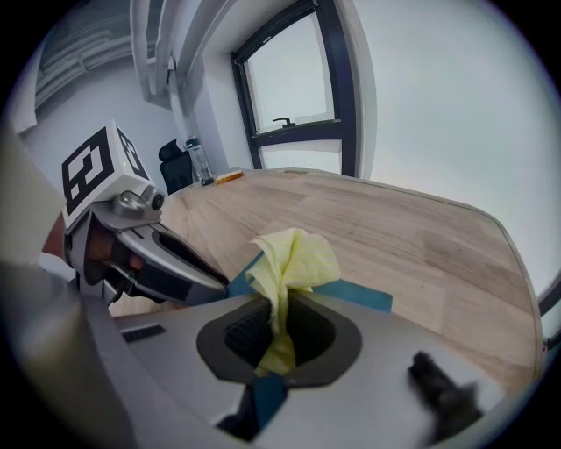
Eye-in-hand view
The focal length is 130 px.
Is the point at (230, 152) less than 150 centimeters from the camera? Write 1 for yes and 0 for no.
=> 1
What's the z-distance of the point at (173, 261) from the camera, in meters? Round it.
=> approx. 0.09 meters
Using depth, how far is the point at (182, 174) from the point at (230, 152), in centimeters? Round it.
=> approx. 63 centimeters
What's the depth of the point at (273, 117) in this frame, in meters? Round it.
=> approx. 0.89 meters
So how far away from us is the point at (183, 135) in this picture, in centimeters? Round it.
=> approx. 113 centimeters
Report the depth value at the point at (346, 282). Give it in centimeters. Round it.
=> approx. 11 centimeters
